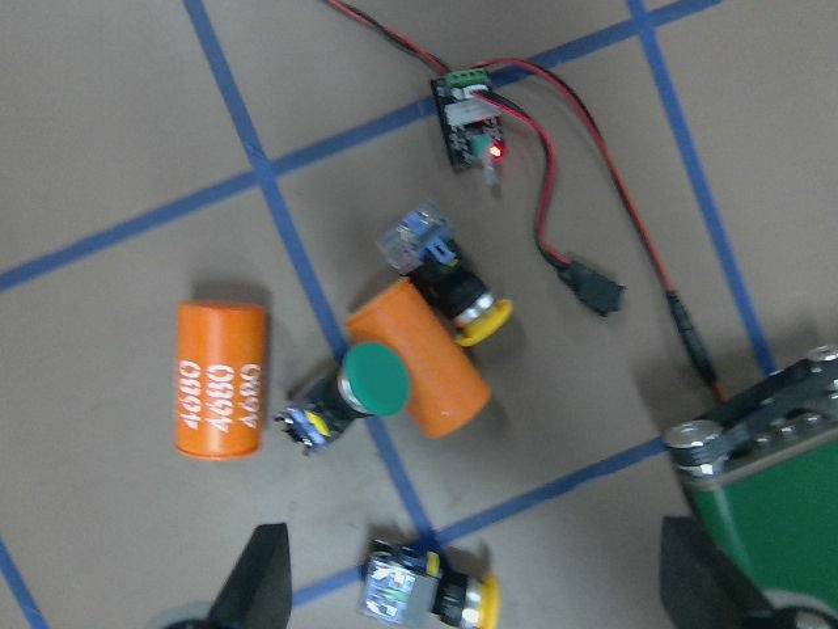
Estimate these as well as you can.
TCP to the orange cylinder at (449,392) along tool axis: 0.18 meters
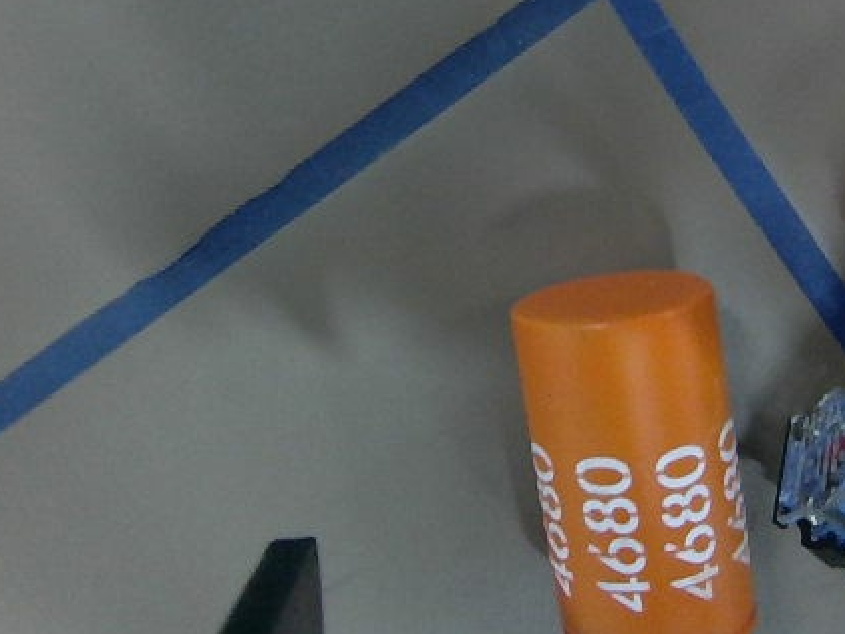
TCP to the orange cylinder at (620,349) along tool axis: 0.03 meters
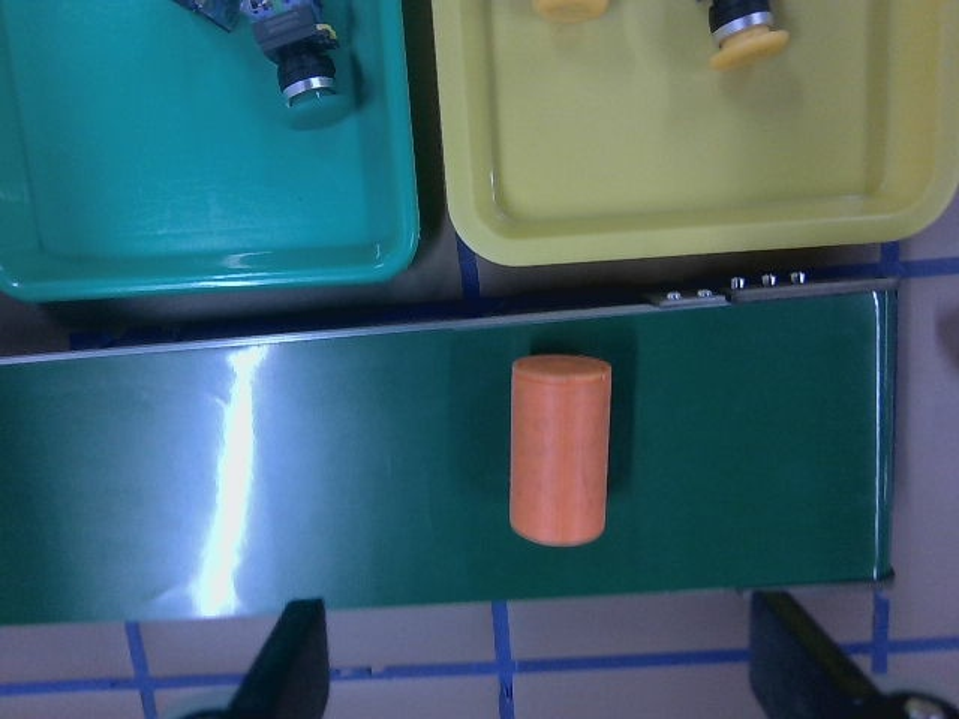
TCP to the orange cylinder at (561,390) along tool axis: 0.16 meters
